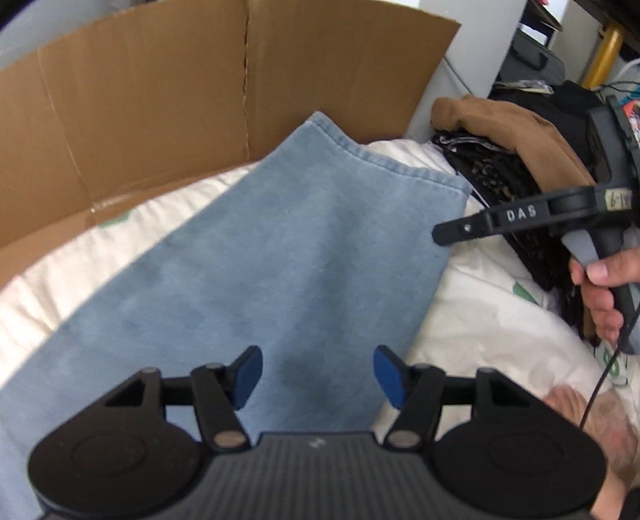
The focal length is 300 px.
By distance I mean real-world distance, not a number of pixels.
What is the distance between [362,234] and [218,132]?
0.215 meters

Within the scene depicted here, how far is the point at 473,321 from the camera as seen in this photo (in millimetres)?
234

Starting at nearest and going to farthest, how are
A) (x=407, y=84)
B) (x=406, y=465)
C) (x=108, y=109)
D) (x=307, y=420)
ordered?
(x=406, y=465)
(x=307, y=420)
(x=108, y=109)
(x=407, y=84)

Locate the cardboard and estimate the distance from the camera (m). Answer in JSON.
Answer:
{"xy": [159, 100], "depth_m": 0.245}

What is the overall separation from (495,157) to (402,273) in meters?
0.158

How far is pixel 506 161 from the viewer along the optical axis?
23.3cm

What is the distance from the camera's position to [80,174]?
254 mm

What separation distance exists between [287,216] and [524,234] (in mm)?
242

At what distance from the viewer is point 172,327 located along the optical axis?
0.682ft

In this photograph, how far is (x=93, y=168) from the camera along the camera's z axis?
0.854 ft

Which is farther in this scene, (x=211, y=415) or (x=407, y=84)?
(x=407, y=84)

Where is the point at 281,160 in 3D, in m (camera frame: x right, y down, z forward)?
(-0.037, -0.121, 0.291)

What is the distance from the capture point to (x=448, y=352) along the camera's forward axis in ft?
0.740

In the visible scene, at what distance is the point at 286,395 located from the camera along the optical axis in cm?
18.5

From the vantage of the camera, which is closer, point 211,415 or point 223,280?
point 211,415

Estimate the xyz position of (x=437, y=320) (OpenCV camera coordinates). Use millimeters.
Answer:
(104, 39, 239)

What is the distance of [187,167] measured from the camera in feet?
1.079

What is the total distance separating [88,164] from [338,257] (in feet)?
1.017
